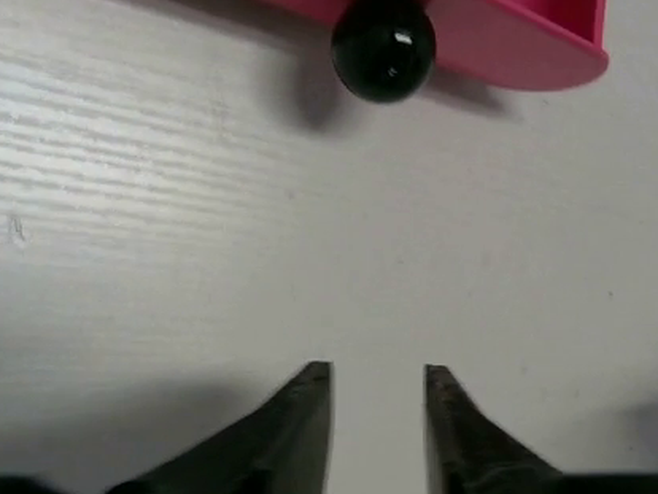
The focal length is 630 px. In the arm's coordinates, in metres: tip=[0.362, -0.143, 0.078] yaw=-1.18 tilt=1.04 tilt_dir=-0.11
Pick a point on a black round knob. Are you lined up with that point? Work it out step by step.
Black round knob: pixel (383, 38)
Where the gripper would land if lowered vertically: (254, 355)
Gap right in the picture ≈ 0.015 m
Gap up in the picture ≈ 0.090 m
Picture right, in the arm's axes = (cos(yaw), sin(yaw)) = (cos(-1.18), sin(-1.18)) = (0.381, -0.925)
Picture up, in the arm's axes = (-sin(yaw), cos(yaw)) = (0.925, 0.381)
Move = gap right × picture right + gap up × picture up = 0.015 × (0.381, -0.925) + 0.090 × (0.925, 0.381) = (0.089, 0.020) m
New position = tip + move = (0.362, -0.143) + (0.089, 0.020) = (0.451, -0.123) m
Length of the move = √(0.089² + 0.020²) = 0.091 m
Lined up (within 0.02 m)? 0.091 ≥ 0.02, so no
